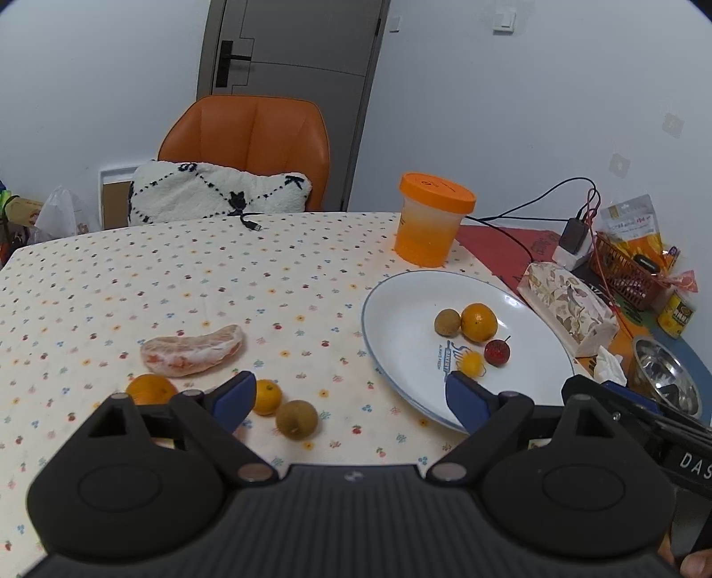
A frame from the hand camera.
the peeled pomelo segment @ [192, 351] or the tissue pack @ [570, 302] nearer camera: The peeled pomelo segment
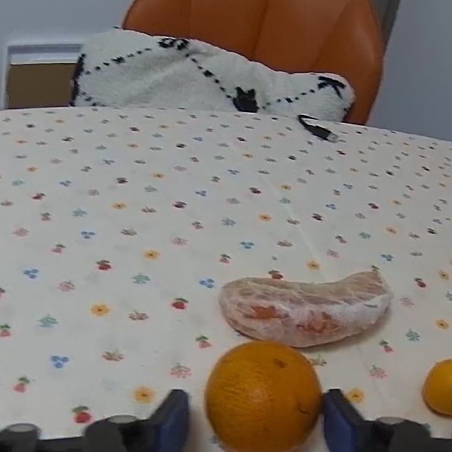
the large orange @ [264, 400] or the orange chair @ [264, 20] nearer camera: The large orange
